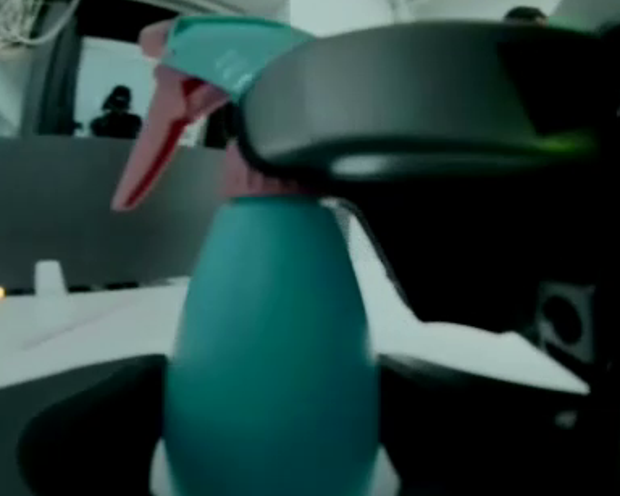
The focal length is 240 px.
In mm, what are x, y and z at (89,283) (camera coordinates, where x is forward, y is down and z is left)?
(287, 61, 341)

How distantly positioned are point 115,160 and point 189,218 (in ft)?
0.51

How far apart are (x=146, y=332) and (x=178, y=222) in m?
0.21

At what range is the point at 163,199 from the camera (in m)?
0.35

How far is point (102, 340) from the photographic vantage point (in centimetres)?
18.3

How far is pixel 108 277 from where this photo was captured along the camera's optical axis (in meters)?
0.31

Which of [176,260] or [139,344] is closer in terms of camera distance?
[139,344]

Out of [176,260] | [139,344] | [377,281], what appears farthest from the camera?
[377,281]

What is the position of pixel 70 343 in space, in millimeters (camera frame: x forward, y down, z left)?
(162, 100, 230)

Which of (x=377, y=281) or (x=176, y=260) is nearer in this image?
(x=176, y=260)

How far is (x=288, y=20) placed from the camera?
2.302ft

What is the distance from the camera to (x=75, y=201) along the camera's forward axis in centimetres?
25.5

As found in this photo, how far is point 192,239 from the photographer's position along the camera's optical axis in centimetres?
39.2

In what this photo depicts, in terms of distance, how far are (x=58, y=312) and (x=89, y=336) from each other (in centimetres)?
9.6

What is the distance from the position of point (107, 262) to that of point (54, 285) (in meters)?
0.09

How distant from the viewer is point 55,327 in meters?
0.18

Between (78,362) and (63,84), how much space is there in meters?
0.95

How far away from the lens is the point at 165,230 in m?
0.36

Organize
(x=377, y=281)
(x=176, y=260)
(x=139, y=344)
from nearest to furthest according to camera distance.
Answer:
(x=139, y=344), (x=176, y=260), (x=377, y=281)

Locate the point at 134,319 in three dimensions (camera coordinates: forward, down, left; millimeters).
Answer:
(243, 90, 209)

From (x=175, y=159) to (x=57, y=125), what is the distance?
649mm

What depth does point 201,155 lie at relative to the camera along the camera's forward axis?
37.7 centimetres
